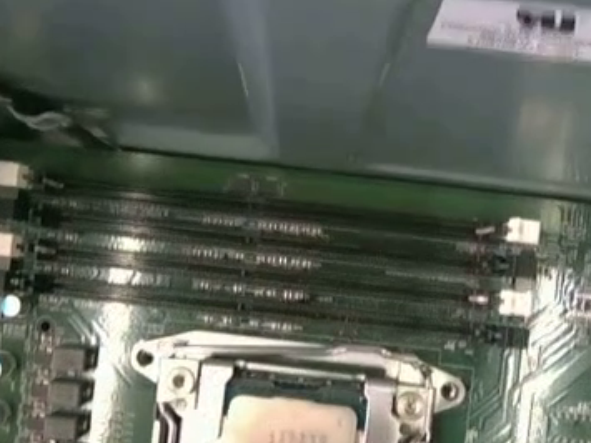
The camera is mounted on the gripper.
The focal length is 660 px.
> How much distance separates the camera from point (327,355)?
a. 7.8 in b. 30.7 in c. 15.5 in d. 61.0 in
a
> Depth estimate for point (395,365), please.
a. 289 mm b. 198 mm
b
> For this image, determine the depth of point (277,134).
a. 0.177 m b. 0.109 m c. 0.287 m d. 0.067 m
a
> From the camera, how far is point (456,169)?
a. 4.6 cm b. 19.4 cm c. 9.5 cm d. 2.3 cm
b
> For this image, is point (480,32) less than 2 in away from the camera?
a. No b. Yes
a
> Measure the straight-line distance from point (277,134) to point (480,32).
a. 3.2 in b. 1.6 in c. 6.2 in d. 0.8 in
a
